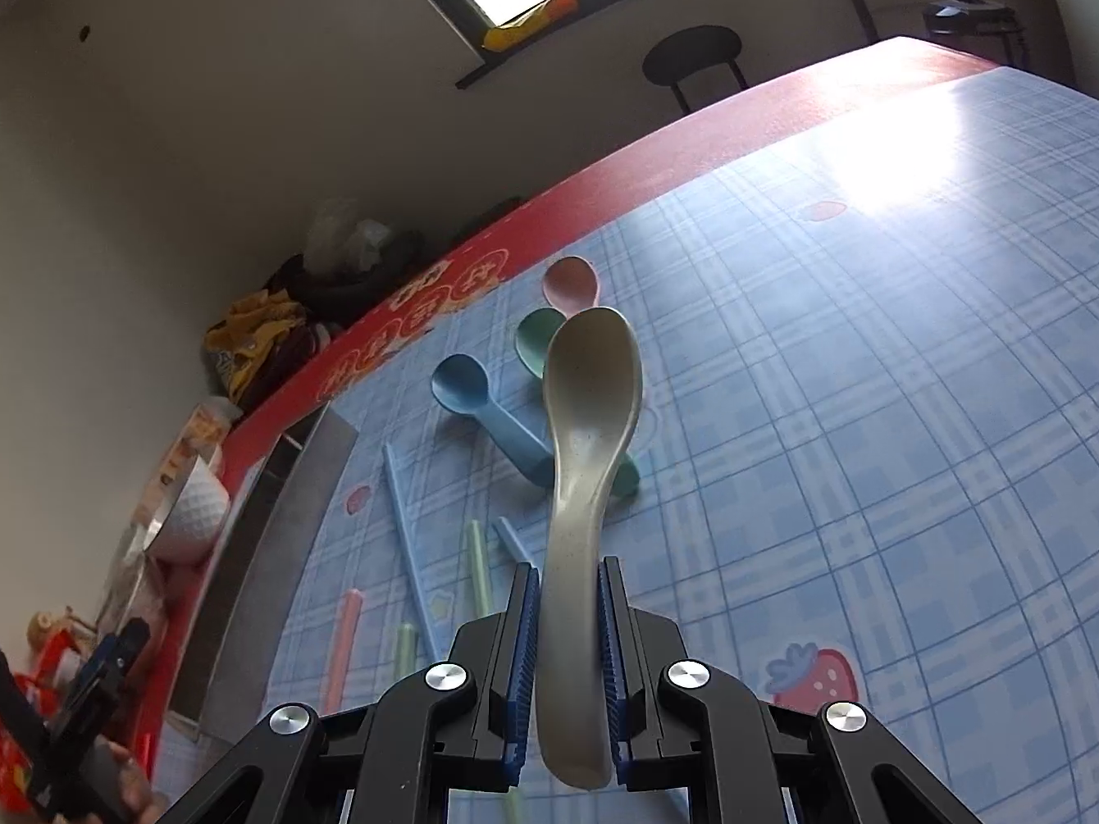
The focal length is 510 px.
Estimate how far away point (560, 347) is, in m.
0.164
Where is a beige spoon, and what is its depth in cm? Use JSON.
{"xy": [584, 440], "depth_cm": 14.7}
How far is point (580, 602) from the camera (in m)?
0.109
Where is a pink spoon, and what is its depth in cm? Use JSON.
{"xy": [569, 279], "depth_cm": 31.0}
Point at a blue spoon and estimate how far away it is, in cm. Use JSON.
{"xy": [462, 386], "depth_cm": 31.2}
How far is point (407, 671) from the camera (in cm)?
20.0
